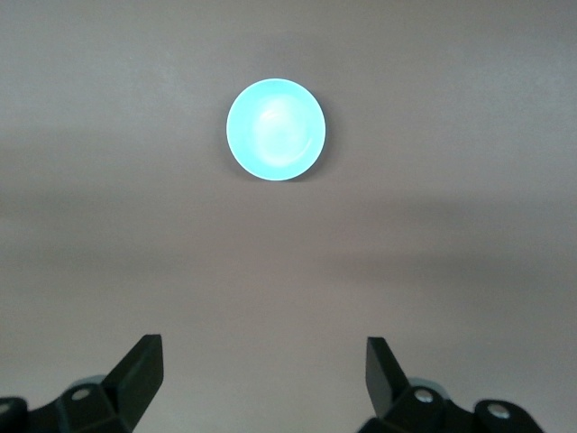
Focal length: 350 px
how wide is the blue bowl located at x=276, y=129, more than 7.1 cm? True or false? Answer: True.
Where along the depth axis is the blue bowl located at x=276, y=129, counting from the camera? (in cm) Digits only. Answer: 45.8
